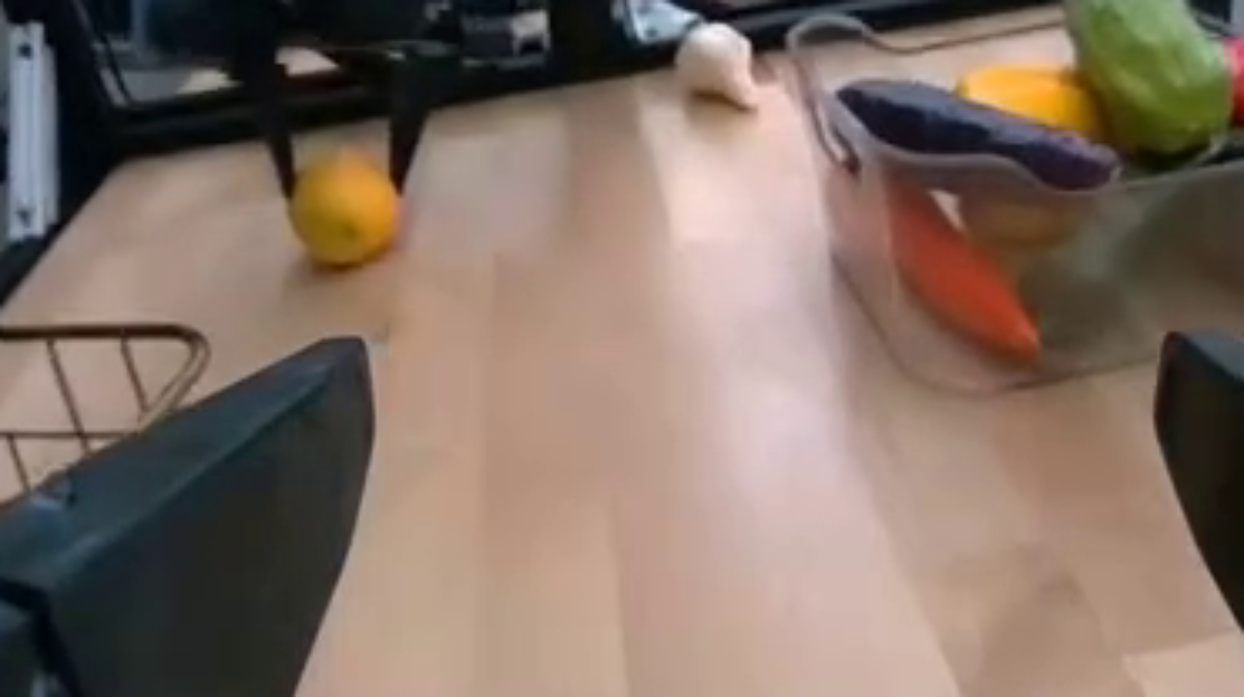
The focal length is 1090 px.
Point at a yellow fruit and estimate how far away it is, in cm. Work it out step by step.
Location: (347, 206)
Endpoints: (343, 155), (343, 266)
Size in the image = 266 - 155 = 111 px
Physical size ~ 5.9 cm
Distance = focal length * physical size / size in the image = 1090 * 5.9 / 111 = 57.9 cm
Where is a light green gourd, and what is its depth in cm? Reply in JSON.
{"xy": [1158, 75], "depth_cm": 42.4}
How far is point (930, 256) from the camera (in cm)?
40.9
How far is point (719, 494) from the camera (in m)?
0.39
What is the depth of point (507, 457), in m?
0.43
